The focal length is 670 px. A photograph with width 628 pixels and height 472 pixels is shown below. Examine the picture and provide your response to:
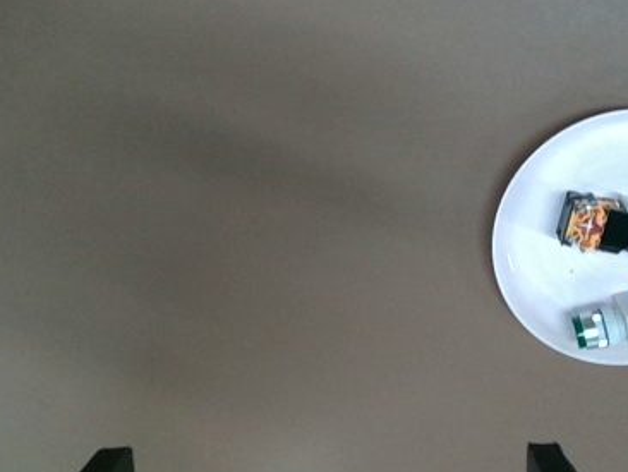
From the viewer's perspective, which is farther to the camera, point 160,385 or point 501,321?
point 160,385

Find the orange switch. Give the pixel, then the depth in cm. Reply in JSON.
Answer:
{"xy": [611, 225], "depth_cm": 41.8}

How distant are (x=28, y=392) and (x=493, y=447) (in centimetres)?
38.9

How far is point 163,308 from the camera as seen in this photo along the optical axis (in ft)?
1.750

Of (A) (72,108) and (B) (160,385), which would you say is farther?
(B) (160,385)

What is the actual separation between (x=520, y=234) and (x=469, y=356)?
0.348ft

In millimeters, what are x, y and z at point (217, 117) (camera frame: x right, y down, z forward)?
(-67, -84, 475)

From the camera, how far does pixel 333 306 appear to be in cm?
50.7

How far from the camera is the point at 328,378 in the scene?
0.528m

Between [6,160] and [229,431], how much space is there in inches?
10.81

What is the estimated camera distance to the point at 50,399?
582 mm

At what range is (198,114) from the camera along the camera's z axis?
1.565 ft

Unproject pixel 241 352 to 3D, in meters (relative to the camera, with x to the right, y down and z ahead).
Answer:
(-0.056, 0.092, 0.534)

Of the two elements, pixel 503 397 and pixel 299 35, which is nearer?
pixel 299 35

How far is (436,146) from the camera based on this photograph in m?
0.453

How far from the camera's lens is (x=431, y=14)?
1.397 feet

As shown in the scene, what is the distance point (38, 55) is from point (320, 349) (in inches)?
11.67

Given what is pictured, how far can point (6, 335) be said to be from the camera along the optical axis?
0.569 m
